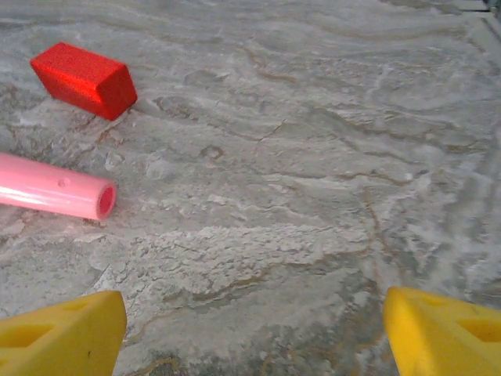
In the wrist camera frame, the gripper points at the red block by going up.
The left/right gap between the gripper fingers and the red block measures 11 centimeters left.
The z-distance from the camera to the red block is 19 centimeters.
